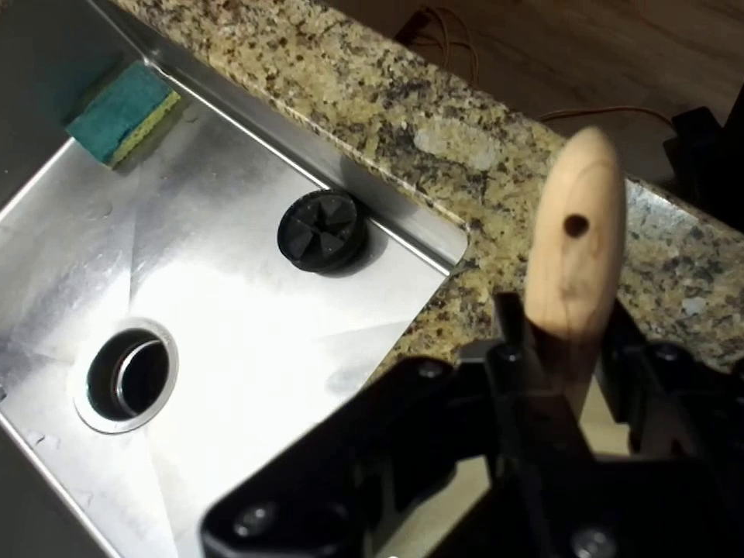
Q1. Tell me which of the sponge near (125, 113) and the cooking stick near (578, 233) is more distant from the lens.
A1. It would be the sponge.

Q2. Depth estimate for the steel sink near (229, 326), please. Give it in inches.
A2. That's 21.9 inches.

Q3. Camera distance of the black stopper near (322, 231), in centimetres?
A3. Looks like 53.5 centimetres.

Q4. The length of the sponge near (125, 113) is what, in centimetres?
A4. It's 11.0 centimetres long.

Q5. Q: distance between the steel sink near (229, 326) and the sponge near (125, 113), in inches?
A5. My estimate is 10.9 inches.

